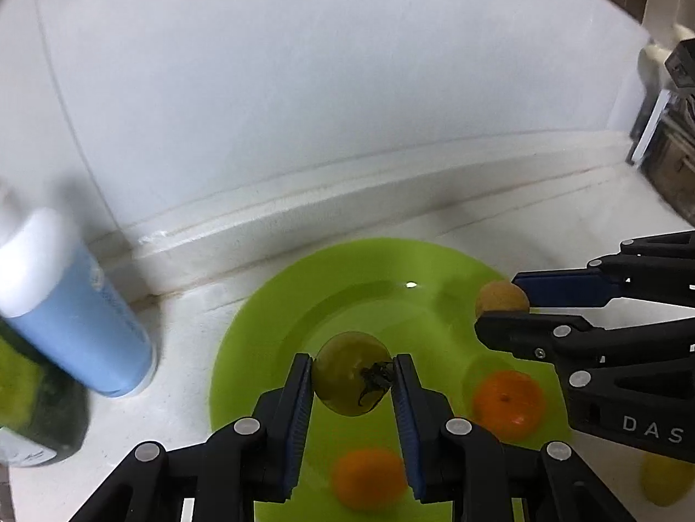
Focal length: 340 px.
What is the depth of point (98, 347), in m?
0.139
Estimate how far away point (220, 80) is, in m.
0.158
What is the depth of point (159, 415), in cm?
17.9
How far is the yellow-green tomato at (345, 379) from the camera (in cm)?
12.0
